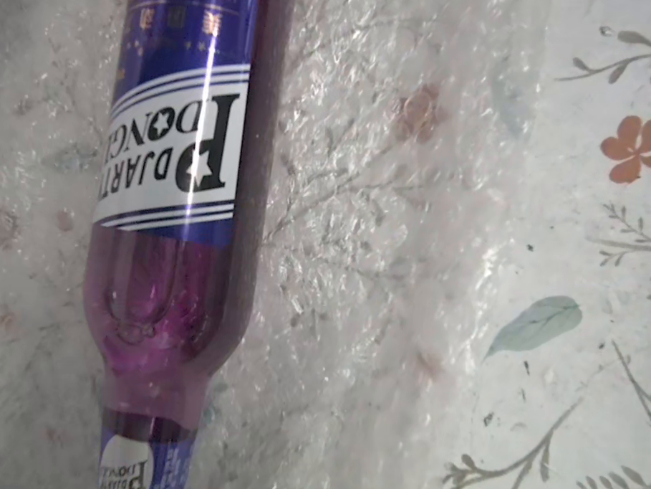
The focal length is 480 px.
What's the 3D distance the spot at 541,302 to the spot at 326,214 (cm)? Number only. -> 7.1
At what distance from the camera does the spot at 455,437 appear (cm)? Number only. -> 16.0
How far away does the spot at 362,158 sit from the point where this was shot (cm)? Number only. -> 16.6
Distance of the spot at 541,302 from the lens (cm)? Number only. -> 15.9
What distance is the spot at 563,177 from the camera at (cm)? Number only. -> 15.9
